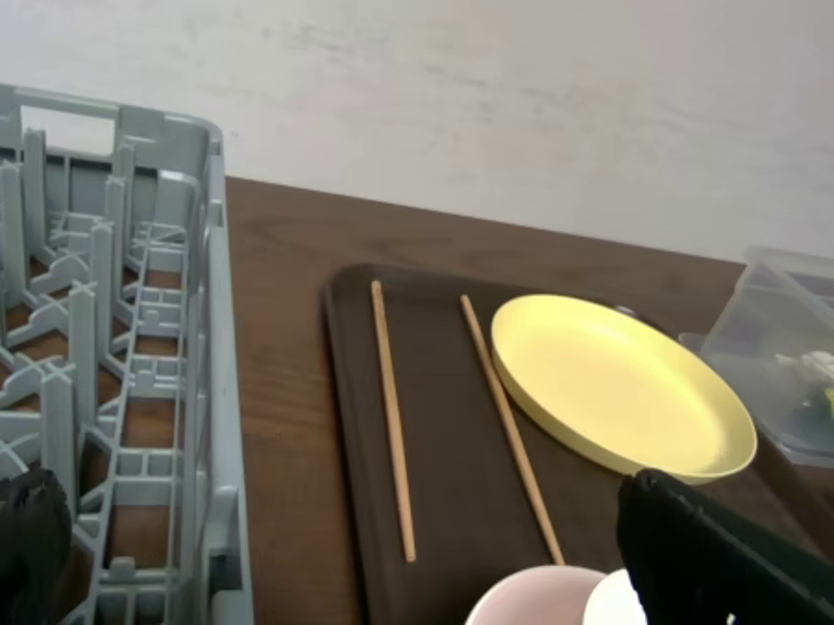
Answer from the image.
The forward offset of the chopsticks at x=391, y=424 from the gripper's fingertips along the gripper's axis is 20.8 cm.
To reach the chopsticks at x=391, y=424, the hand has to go right.
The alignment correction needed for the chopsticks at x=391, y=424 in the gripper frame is 3.0 cm right and 14.9 cm down.
